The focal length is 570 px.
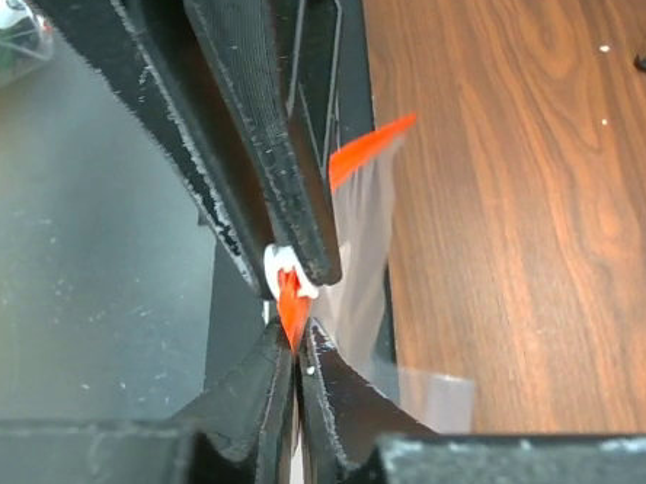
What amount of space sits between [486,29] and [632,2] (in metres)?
0.137

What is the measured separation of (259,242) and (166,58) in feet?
0.139

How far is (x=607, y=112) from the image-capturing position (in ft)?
1.651

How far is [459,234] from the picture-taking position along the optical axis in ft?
1.533

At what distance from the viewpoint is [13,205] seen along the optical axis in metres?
0.556

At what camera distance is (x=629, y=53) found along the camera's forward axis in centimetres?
53.2

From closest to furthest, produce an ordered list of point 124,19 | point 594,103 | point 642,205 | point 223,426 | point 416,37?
1. point 223,426
2. point 124,19
3. point 642,205
4. point 594,103
5. point 416,37

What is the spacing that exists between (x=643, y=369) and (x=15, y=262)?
0.527 meters

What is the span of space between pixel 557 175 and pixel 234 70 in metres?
0.428

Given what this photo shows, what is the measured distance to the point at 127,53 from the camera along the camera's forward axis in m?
0.106

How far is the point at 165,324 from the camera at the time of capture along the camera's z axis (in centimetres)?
46.4

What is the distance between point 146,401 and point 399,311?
0.681ft

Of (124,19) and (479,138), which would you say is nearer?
(124,19)

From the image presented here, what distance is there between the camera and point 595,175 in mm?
475

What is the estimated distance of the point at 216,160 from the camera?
0.383 ft

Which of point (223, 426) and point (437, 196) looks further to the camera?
point (437, 196)

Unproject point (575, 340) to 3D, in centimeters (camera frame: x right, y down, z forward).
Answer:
(17.9, 7.1, 41.1)

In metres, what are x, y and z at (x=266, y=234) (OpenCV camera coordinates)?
(-0.013, -0.002, 0.130)

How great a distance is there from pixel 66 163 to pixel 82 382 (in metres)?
0.240

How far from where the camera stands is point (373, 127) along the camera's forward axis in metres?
0.540

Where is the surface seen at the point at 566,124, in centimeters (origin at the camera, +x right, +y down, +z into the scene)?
(21.0, -10.2, 50.4)

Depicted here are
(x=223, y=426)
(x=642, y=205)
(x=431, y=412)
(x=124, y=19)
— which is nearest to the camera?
(x=223, y=426)

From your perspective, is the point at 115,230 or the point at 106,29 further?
the point at 115,230
